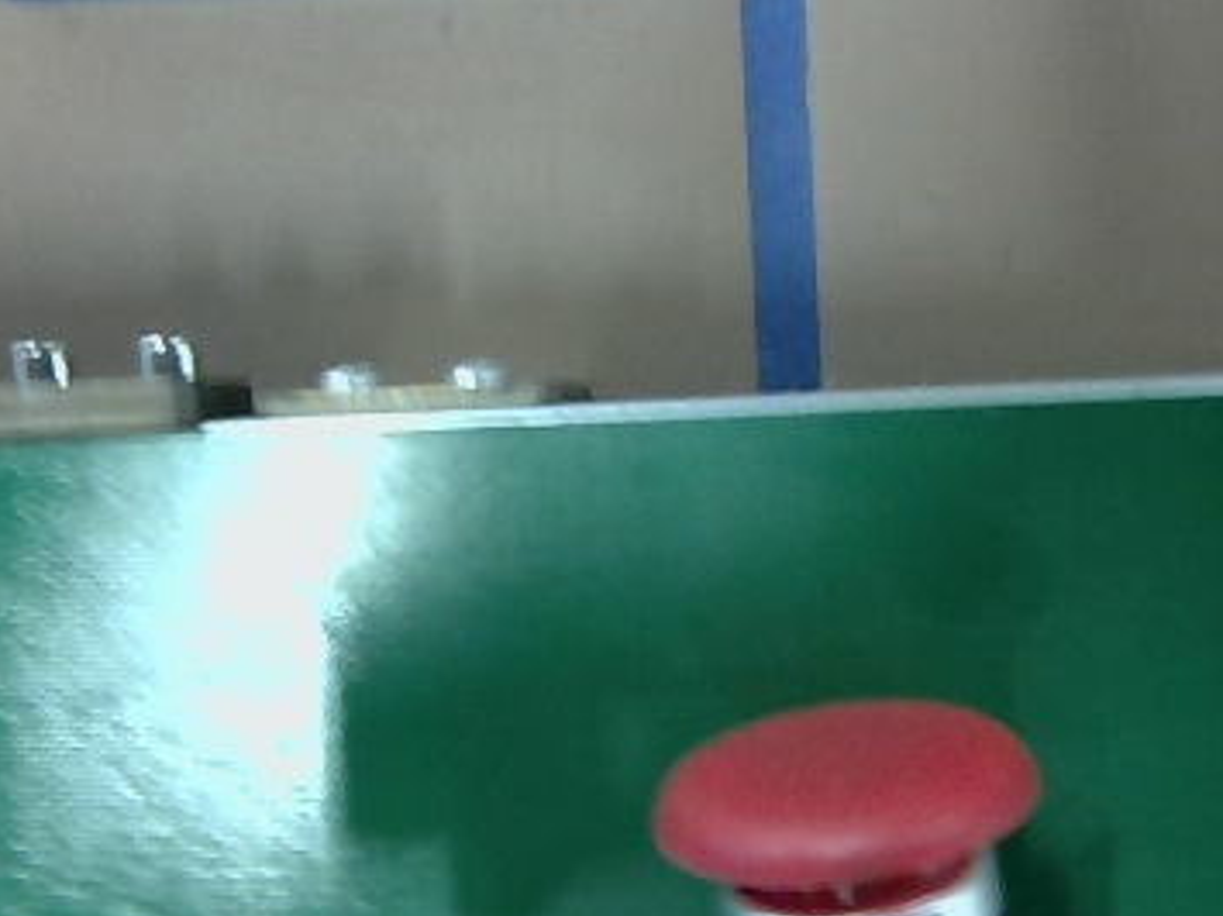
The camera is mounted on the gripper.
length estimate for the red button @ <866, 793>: 4.2 cm
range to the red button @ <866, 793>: 16.8 cm
